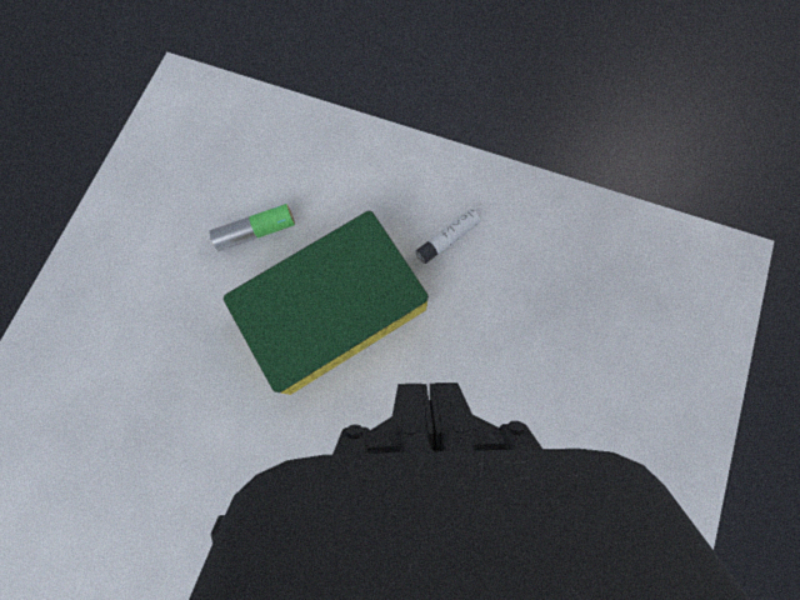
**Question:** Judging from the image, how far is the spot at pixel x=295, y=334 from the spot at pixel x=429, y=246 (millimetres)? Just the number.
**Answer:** 94

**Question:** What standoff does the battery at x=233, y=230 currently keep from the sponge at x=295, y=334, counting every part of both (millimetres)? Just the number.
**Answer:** 26

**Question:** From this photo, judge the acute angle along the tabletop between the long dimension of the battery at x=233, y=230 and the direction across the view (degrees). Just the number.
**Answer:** 20

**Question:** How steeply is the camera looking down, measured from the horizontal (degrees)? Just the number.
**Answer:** 76

